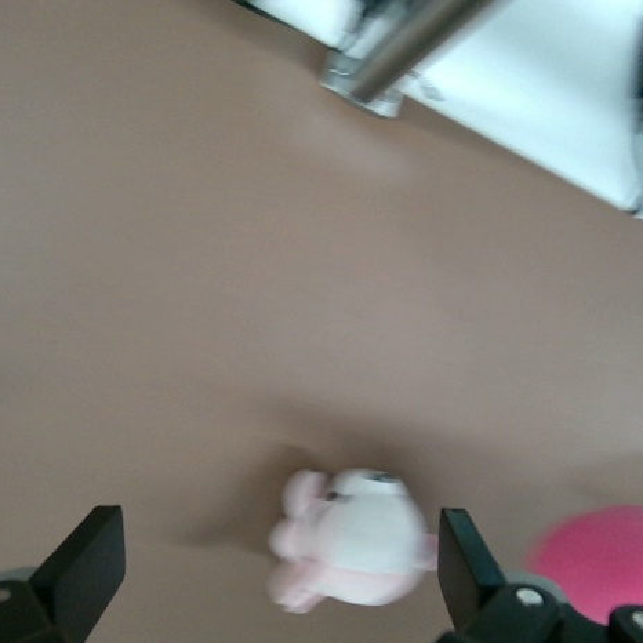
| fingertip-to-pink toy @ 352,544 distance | 0.291 meters. |
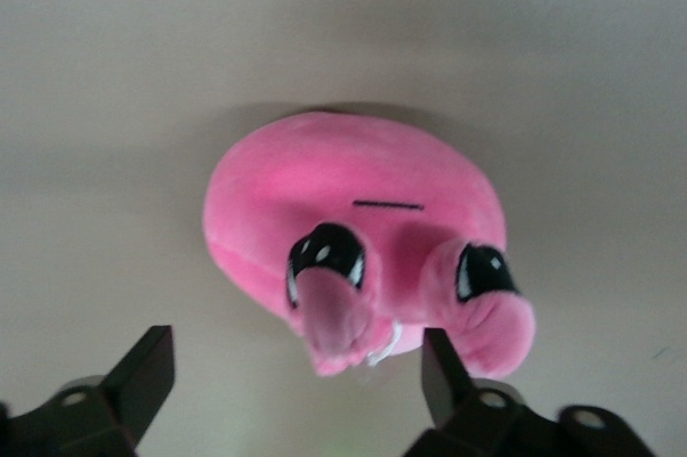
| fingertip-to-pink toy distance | 0.085 meters. |
